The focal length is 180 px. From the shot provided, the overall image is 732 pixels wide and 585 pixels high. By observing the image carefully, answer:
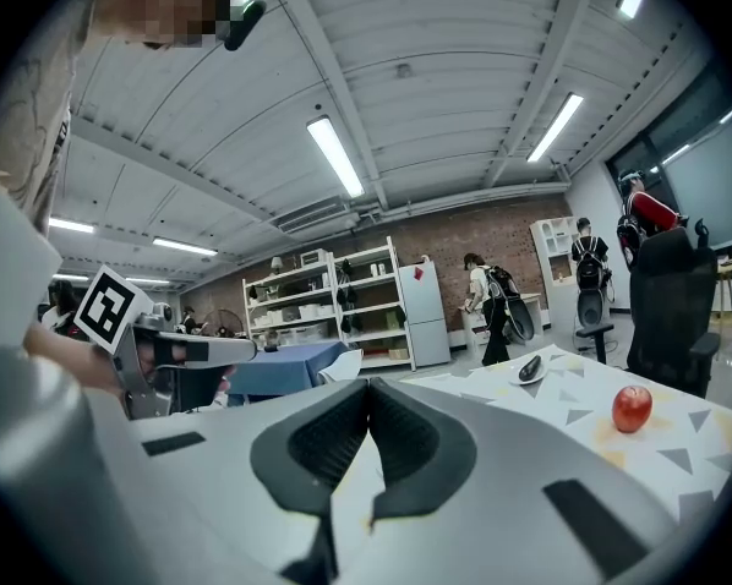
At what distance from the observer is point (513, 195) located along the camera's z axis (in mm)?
2615

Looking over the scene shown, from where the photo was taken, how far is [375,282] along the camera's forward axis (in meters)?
2.91

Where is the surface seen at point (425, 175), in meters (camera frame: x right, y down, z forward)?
(0.939, -1.849, 2.572)

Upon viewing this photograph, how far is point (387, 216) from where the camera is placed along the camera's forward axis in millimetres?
3051

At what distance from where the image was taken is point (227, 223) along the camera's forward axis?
2744 mm

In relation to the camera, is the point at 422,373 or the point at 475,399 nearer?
the point at 475,399

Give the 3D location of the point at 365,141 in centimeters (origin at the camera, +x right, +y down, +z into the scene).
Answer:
(-0.8, -154.9, 158.7)

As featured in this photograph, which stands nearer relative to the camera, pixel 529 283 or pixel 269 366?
pixel 269 366

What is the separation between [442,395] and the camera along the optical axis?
7.7 cm

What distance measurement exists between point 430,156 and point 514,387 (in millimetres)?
2796

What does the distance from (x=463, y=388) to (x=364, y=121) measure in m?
2.33

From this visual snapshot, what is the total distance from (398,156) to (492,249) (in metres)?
2.20

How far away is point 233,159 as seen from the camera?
1.56m

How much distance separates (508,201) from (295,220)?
12.788 ft

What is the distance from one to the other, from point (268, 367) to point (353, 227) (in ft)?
8.52

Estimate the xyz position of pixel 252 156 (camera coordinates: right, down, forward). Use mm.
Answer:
(-1286, -1542, 1623)

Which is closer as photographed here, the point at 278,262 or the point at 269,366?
the point at 269,366

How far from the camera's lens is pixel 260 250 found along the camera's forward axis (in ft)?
13.55

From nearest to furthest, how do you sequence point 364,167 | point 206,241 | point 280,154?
point 280,154
point 364,167
point 206,241

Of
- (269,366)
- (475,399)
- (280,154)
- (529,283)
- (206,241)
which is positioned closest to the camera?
(475,399)

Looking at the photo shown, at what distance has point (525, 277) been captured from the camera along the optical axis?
2.66 meters

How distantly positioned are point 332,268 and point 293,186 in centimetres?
136.1

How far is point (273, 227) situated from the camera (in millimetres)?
2972
